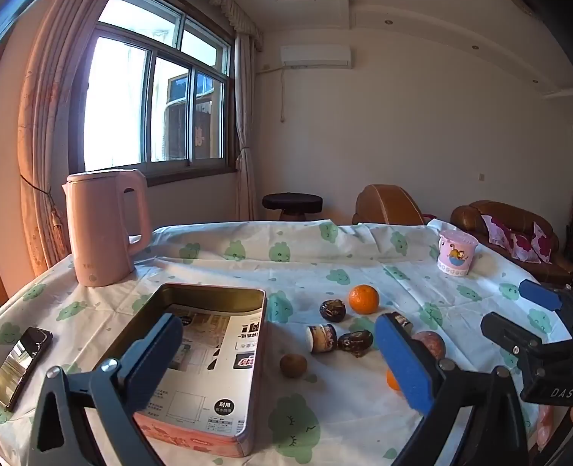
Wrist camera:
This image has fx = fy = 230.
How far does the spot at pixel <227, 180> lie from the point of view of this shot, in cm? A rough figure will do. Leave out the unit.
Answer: 227
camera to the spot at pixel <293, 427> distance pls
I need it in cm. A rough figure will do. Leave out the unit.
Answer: 15
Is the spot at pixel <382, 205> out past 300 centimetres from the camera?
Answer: No.
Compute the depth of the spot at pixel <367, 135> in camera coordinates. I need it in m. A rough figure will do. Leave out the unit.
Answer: 2.29
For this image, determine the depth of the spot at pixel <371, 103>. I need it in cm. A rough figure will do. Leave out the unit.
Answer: 217
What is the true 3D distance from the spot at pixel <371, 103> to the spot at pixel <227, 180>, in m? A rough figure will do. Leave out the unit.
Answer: 1.79
